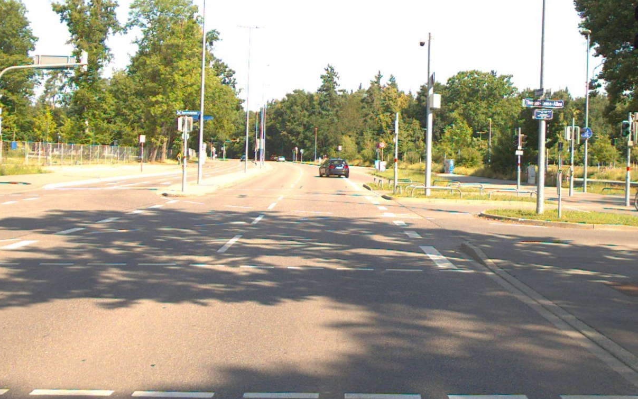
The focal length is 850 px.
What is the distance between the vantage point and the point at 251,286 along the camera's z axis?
10126 millimetres

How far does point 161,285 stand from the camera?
10.1 m

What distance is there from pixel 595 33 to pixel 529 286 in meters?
48.4

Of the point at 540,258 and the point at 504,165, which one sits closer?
the point at 540,258

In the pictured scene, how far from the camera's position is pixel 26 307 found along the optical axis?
344 inches

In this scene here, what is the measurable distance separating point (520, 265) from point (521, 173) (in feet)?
167

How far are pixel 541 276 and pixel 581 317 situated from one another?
2918 mm

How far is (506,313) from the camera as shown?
8513 millimetres

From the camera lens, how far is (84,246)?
563 inches

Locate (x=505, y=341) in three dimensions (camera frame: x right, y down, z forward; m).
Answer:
(1.60, 1.15, 7.30)

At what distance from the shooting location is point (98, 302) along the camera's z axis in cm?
905

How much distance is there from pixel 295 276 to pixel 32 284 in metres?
3.14

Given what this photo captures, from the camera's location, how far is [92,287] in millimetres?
10129

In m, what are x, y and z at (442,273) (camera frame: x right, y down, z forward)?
(1.67, 0.95, 11.50)

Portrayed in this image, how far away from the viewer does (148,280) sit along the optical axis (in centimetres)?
1055

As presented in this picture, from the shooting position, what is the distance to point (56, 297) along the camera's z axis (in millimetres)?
9351

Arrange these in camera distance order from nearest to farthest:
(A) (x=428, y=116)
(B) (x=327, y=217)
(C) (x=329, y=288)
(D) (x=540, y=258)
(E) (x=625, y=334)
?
(E) (x=625, y=334) → (C) (x=329, y=288) → (D) (x=540, y=258) → (B) (x=327, y=217) → (A) (x=428, y=116)

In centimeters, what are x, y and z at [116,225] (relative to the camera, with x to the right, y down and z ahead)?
(-448, 53, 1920)

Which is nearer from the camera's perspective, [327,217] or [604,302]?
[604,302]

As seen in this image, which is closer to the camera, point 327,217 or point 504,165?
point 327,217

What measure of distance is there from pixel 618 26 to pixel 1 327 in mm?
48960

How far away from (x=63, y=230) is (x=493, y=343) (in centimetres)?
1233

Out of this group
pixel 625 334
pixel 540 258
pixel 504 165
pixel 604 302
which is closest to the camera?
pixel 625 334
